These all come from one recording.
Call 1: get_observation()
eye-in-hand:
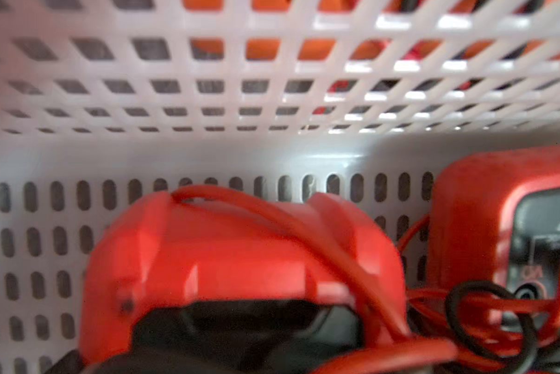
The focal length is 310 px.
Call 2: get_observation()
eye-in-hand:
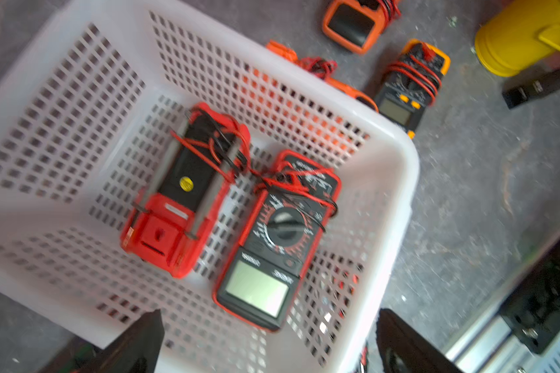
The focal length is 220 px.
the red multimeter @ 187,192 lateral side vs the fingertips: Left.
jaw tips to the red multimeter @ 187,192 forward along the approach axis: 5.8 inches.
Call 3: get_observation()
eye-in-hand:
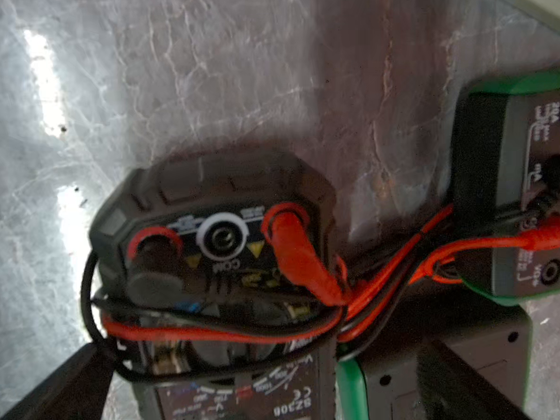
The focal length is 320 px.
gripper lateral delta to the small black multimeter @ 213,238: Left by 0.5 inches.
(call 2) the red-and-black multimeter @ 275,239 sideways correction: Right by 0.3 inches.
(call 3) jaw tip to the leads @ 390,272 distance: 2.5 inches.
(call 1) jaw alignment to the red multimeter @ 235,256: Left by 0.1 inches, up by 1.8 inches.
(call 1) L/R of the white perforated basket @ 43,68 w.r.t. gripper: Left.
